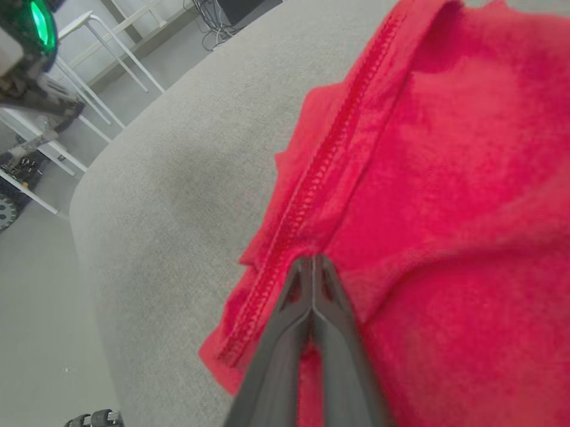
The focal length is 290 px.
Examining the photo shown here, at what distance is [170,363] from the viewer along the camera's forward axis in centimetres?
15.1

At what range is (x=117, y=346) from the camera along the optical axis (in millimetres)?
179

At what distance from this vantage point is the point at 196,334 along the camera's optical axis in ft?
0.505

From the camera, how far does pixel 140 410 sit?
5.68 inches

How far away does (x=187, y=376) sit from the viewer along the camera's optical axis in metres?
0.141

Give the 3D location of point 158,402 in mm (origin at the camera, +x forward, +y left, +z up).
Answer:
(141, 63, -94)

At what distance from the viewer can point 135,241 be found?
233 mm

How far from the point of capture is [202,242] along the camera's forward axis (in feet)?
0.640

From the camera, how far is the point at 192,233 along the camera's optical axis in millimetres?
204

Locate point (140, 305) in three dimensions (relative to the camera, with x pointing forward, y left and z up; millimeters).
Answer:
(191, 94, -60)

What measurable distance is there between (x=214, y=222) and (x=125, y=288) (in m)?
0.081

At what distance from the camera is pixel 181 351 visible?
153mm

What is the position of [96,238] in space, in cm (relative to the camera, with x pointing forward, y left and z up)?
(26.8, 16.8, -2.2)
